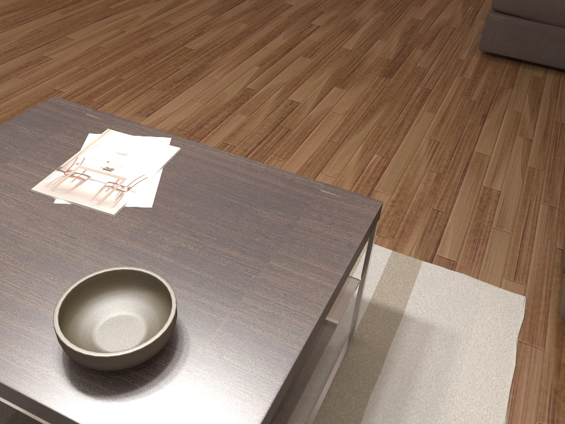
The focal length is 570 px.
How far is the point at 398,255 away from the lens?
2.16 metres

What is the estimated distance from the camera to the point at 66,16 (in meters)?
3.84

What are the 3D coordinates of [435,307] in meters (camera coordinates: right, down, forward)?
(0.53, 0.33, 1.96)

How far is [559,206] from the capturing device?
2492 mm

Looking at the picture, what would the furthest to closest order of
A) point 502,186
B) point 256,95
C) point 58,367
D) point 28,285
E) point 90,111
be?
point 256,95
point 502,186
point 90,111
point 28,285
point 58,367

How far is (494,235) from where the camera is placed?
7.57ft

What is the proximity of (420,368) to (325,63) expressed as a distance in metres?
2.26

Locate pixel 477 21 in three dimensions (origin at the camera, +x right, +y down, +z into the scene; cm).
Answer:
(150, -147, 433)

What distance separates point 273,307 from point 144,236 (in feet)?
1.20

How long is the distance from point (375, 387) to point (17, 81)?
2.51 m

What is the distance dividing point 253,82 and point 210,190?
1.89 meters

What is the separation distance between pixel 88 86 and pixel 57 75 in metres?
0.23

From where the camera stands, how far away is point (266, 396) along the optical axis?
102cm

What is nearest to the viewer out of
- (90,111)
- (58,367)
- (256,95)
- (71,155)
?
(58,367)

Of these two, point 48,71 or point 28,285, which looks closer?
point 28,285

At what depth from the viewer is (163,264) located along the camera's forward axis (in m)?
1.26

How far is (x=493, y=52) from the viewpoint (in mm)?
3694

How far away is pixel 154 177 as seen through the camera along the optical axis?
4.97ft

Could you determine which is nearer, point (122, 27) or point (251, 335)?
point (251, 335)

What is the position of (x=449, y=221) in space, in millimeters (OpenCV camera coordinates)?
(696, 41, 2356)

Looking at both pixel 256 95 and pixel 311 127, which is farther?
pixel 256 95

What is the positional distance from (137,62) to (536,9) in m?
2.44

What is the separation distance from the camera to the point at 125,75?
321cm
